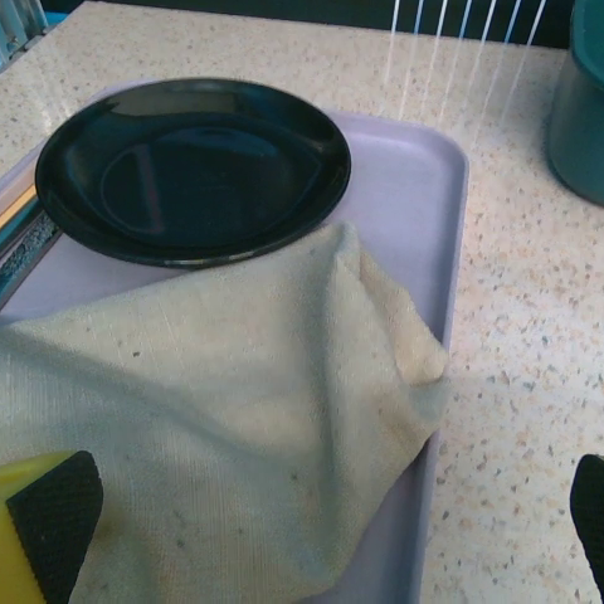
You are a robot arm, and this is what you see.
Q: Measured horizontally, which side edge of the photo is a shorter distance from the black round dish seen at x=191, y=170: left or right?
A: left
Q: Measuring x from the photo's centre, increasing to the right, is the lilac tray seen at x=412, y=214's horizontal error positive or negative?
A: positive
